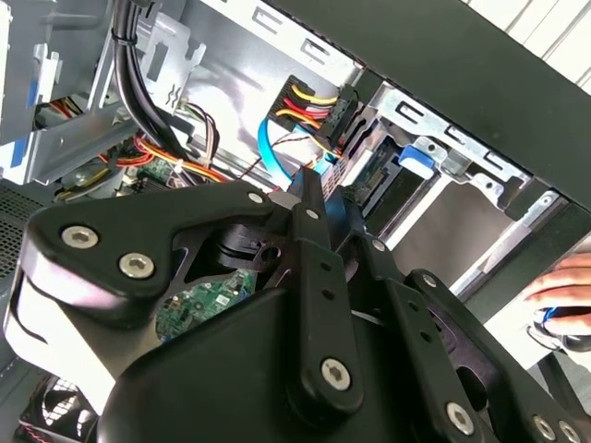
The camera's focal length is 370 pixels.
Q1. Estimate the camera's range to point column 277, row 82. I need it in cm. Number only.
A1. 31.3

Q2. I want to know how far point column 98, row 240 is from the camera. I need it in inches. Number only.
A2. 2.8

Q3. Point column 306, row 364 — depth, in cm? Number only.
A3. 6.3

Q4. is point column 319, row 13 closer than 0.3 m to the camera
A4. Yes

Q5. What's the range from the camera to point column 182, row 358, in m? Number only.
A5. 0.061

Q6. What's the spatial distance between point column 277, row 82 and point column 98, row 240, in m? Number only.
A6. 0.272

